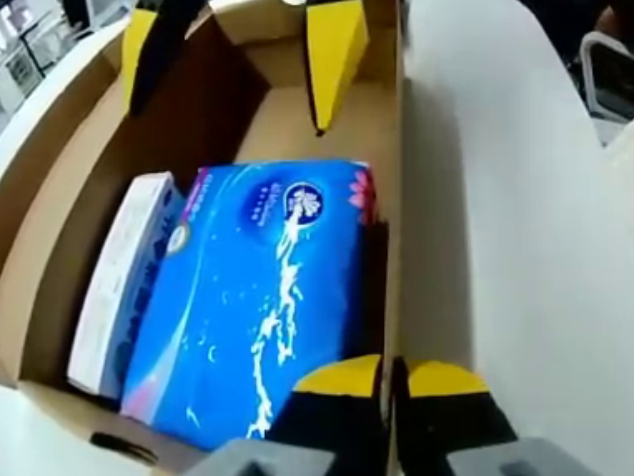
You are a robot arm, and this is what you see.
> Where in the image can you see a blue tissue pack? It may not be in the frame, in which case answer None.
(262, 297)
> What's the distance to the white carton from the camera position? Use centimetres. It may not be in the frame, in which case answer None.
14.5
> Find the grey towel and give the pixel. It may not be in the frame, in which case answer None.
None
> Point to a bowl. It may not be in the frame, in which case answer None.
None
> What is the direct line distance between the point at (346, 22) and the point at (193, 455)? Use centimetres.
15.8
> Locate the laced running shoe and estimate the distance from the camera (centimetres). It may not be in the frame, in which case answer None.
None
